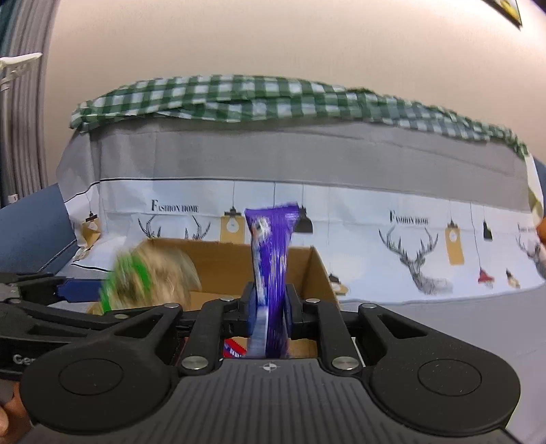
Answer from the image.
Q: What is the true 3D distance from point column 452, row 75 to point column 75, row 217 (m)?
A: 1.295 m
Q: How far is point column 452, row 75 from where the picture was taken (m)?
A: 0.638 m
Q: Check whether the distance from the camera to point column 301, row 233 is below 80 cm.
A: yes
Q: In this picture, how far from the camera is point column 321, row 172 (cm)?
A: 61.7 cm
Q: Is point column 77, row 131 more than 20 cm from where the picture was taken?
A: yes
